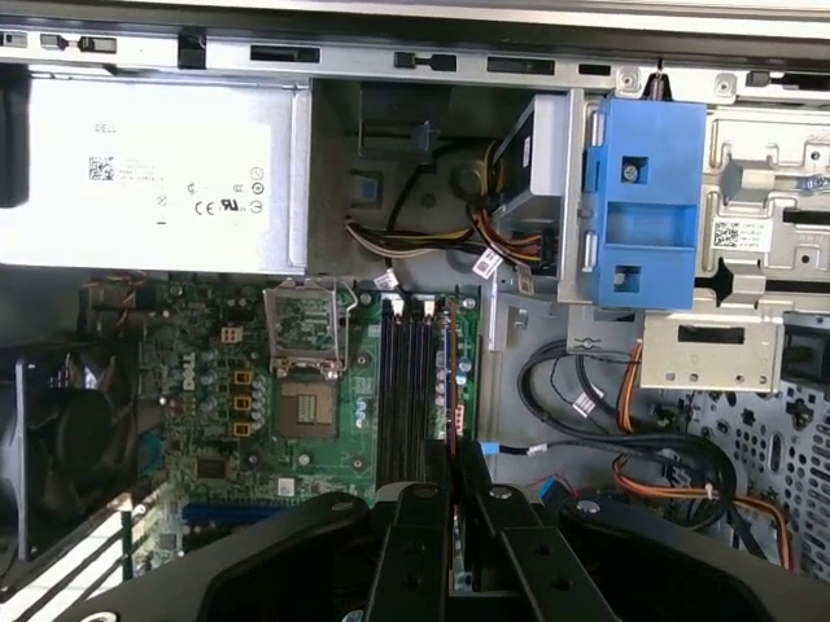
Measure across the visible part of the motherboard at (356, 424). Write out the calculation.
Real size ≈ 22.2 cm
Edge pixels: (162, 423), (473, 426)
Apparent size = √((473 - 162)² + (426 - 423)²) = 311 px
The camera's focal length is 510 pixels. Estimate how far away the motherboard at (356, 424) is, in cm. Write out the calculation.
Distance from the camera = focal length · real size / apparent size = 510 · 22.2 / 311 = 36.4 cm
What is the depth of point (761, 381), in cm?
21.8
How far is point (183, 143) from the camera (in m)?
0.21
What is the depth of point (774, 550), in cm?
26.9
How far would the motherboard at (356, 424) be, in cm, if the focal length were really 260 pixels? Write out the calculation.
Distance from the camera = focal length · real size / apparent size = 260 · 22.2 / 311 = 18.6 cm
